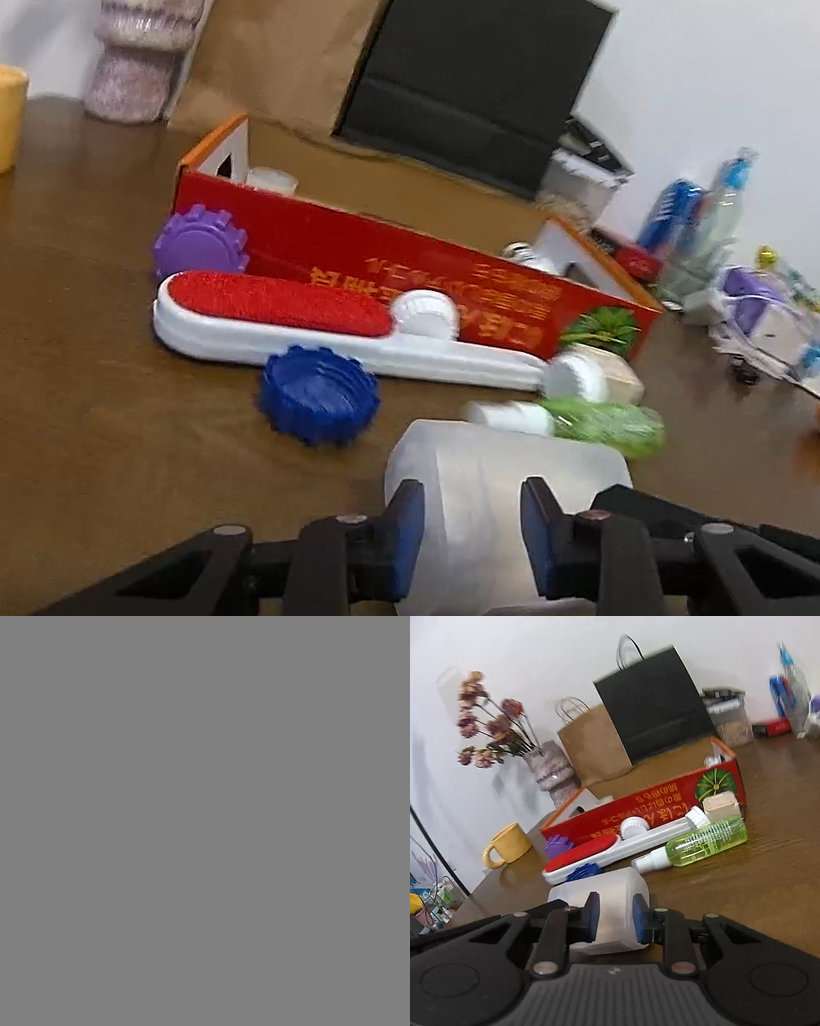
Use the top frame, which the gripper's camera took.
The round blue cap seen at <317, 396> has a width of 5.3 centimetres.
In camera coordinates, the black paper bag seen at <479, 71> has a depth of 59.8 centimetres.
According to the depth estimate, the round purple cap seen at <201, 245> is 26.5 centimetres from the camera.
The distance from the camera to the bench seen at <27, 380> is 18.6 centimetres.
